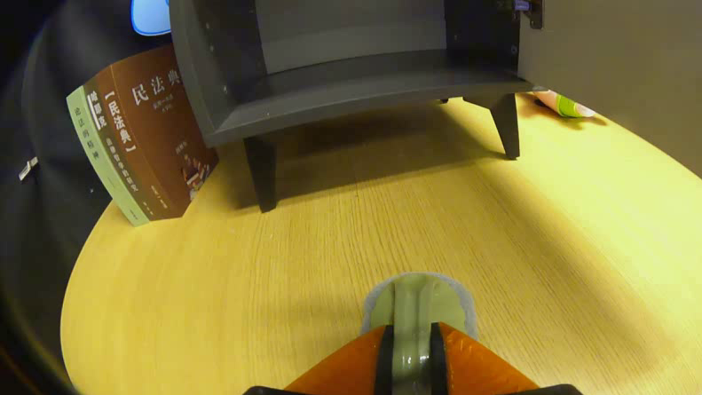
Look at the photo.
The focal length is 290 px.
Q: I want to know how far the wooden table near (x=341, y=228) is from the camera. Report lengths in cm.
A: about 30.1 cm
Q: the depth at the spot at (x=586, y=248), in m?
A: about 0.203 m
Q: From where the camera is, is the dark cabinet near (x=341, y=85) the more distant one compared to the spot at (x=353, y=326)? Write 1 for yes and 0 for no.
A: 1
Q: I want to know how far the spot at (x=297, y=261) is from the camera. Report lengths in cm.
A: about 27.6 cm
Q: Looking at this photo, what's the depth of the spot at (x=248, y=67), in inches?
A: about 14.4 in
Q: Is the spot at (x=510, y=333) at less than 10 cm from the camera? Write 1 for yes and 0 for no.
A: 0
